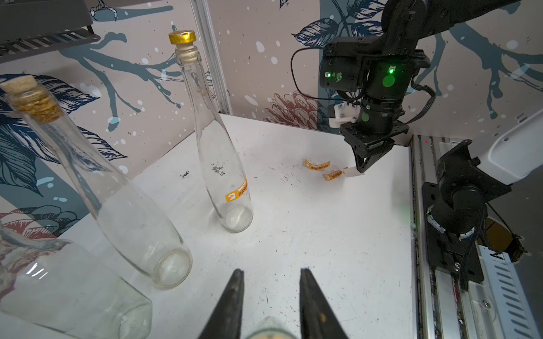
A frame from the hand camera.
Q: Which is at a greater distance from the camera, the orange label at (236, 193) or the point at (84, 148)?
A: orange label at (236, 193)
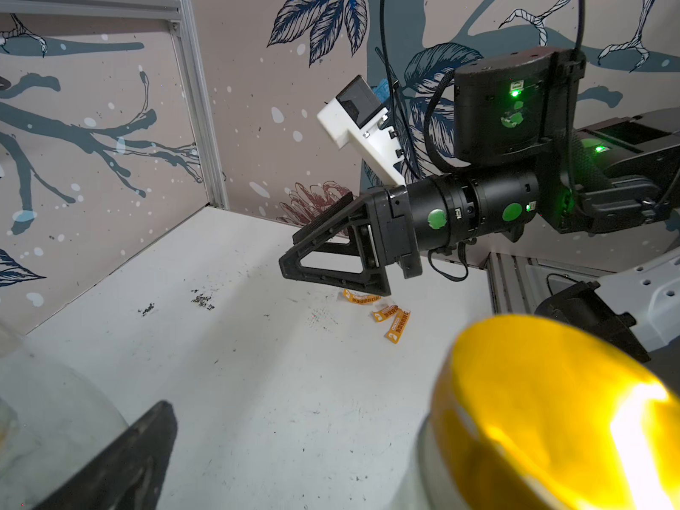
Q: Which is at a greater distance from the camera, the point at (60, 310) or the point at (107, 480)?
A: point at (60, 310)
